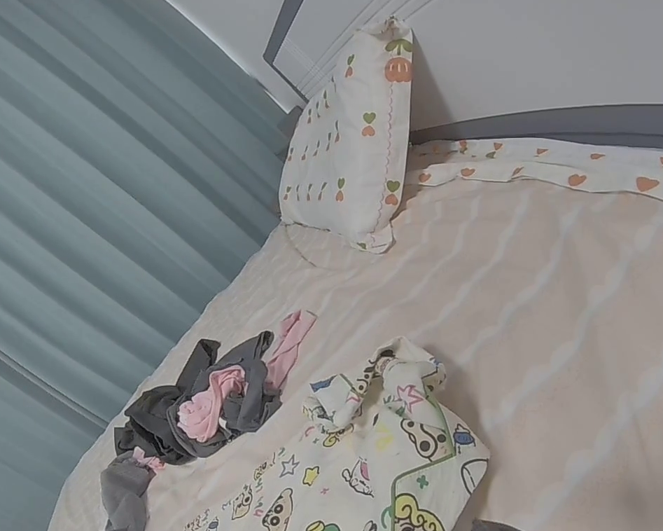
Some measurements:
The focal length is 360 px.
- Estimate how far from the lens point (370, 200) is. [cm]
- Approximately 65.3 cm.
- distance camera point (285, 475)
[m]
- Approximately 0.358 m.
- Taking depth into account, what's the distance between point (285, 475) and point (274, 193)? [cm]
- Approximately 141.5 cm.
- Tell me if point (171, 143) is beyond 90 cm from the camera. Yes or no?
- Yes.
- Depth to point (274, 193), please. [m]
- Approximately 1.643 m.
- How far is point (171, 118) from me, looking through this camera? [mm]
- Approximately 1429 mm.
